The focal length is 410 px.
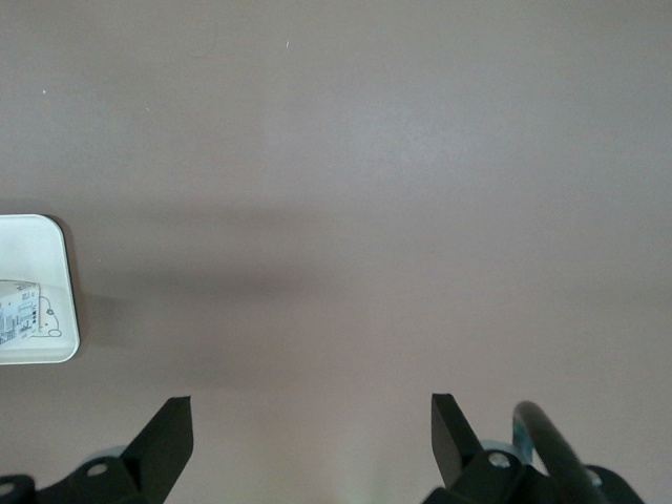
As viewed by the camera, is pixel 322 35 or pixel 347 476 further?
pixel 347 476

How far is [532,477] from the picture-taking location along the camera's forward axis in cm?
10.3

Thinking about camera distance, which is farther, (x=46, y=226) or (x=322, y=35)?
(x=46, y=226)

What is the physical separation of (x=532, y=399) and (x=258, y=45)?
65.3 centimetres

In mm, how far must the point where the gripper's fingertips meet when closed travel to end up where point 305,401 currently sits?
495

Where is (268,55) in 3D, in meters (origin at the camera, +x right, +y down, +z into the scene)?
(-0.091, -0.258, 0.524)

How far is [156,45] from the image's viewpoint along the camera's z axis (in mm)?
520

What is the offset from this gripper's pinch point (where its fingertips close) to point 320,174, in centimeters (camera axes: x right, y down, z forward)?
(-1.4, -16.8, 39.2)

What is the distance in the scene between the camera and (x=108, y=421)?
63.0cm

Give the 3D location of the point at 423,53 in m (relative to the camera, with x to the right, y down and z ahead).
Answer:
(0.111, -0.261, 0.526)

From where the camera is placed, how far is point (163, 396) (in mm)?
622

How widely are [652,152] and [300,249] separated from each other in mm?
506

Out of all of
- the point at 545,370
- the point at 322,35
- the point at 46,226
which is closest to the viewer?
the point at 322,35

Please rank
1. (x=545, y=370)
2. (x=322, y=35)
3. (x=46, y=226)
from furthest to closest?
(x=545, y=370)
(x=46, y=226)
(x=322, y=35)

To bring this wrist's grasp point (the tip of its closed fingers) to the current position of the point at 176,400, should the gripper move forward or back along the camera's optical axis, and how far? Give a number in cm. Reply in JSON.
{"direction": "back", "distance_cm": 2.0}

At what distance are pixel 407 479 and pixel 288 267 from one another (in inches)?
15.89

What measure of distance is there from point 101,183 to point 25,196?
0.356ft

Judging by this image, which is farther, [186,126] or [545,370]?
[545,370]

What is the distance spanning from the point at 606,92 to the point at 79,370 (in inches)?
33.52

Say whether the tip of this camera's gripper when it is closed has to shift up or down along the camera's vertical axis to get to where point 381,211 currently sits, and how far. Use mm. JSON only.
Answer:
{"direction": "up", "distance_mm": 118}

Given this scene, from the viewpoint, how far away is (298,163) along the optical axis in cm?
55.2

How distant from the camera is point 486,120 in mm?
544

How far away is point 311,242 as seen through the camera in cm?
57.5

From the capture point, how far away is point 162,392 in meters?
0.620

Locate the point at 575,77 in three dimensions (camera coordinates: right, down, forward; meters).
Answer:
(0.315, -0.235, 0.534)

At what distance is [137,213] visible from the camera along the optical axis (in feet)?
1.849

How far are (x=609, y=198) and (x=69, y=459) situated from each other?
91.1 centimetres
